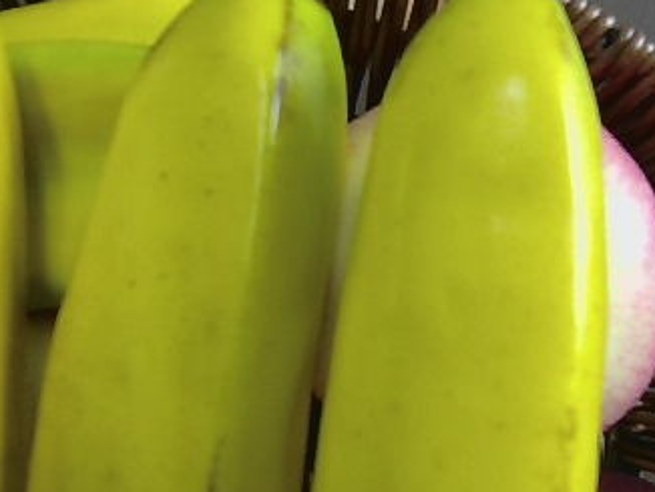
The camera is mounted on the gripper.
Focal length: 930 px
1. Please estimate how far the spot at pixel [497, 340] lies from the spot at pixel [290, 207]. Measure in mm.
Around 41 mm
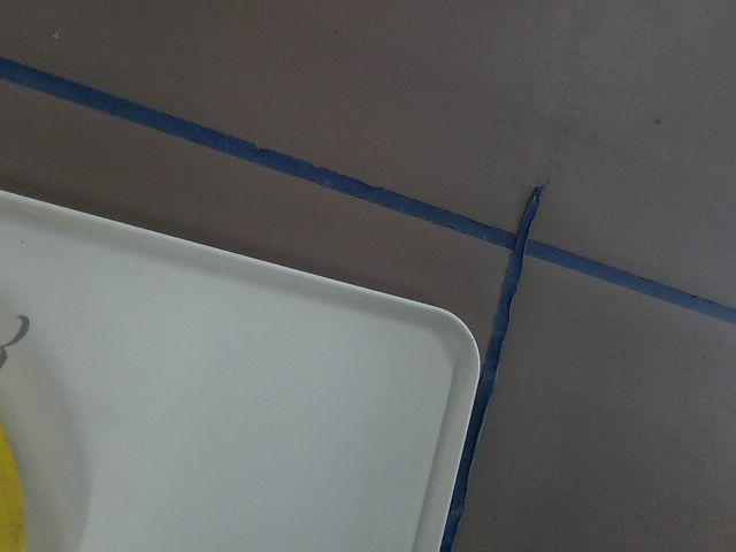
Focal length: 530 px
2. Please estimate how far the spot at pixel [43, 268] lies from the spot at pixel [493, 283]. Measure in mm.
Around 243 mm
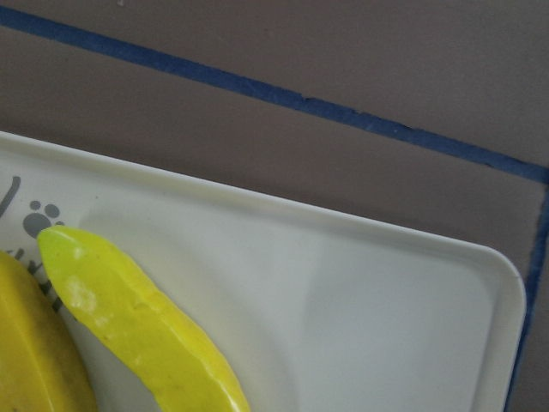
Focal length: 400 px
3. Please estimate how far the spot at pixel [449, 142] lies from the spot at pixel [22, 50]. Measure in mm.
Around 240 mm
